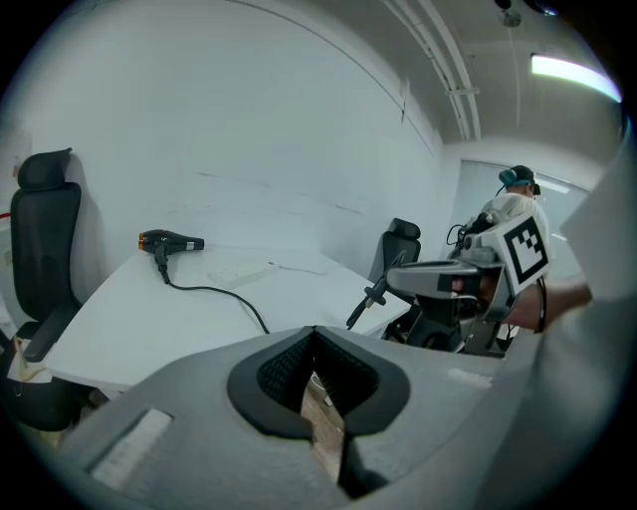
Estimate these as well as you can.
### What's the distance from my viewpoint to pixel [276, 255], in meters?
0.693

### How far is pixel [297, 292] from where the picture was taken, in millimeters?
438

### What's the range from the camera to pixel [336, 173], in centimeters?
83.4

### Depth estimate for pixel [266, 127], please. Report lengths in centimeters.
54.8

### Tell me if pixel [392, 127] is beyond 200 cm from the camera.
No

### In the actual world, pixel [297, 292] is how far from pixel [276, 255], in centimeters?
30.7

